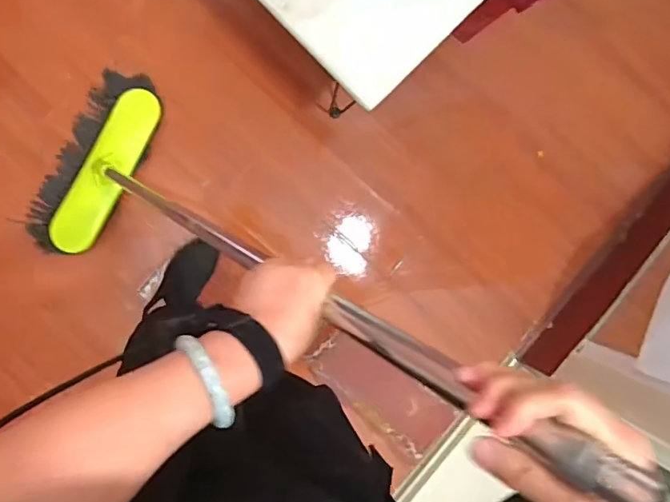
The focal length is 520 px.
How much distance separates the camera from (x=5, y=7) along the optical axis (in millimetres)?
1156

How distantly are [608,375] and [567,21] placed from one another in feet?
2.632

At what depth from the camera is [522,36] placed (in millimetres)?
1247

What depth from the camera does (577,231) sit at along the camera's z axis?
1350 mm

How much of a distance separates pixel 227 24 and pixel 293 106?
0.238 metres

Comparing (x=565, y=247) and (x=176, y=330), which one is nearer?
(x=176, y=330)

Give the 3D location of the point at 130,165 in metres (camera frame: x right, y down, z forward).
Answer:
(-0.426, -0.178, 1.043)

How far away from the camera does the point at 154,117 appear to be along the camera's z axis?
3.458 ft

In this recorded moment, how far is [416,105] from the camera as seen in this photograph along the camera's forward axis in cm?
125.2

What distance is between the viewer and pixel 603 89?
135.0 centimetres

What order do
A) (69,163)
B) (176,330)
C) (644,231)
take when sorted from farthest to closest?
1. (644,231)
2. (69,163)
3. (176,330)

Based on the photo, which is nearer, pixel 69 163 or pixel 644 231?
pixel 69 163

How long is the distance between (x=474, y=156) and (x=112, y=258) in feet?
3.031

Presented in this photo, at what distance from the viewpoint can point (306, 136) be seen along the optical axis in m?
1.204

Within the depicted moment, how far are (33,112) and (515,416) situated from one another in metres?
1.201

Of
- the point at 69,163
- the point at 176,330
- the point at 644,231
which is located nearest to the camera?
the point at 176,330

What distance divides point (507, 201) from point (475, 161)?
13.4 centimetres

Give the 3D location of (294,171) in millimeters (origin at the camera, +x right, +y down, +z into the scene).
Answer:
(-100, -194, 1237)

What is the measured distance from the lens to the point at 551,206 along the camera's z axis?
1.360m

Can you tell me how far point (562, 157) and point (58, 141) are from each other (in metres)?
1.230

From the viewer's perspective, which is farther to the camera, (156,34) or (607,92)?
(607,92)

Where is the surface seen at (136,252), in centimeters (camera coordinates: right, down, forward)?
(-48.2, 0.1, 122.7)

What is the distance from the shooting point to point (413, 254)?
1.278 metres
